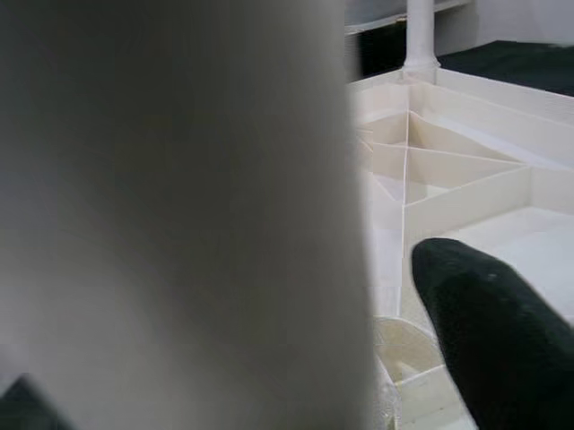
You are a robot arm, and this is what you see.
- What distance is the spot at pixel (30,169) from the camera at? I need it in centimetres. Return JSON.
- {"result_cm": 7}
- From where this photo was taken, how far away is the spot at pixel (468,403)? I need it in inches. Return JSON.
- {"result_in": 3}
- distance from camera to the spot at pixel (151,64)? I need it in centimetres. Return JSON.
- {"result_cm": 6}
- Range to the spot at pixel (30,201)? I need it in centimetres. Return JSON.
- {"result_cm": 7}
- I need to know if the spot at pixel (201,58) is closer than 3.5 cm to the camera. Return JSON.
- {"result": false}
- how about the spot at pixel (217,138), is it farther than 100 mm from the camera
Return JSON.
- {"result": false}
